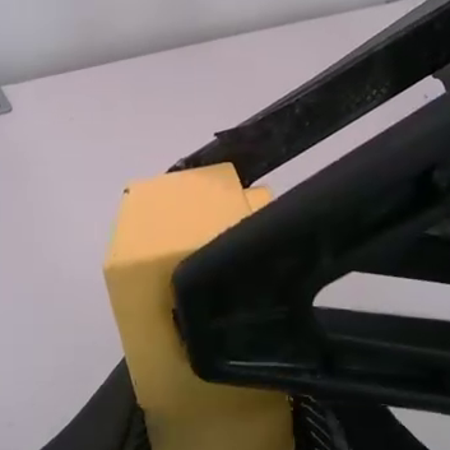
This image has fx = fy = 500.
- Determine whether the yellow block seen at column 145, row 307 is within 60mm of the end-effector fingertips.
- Yes.
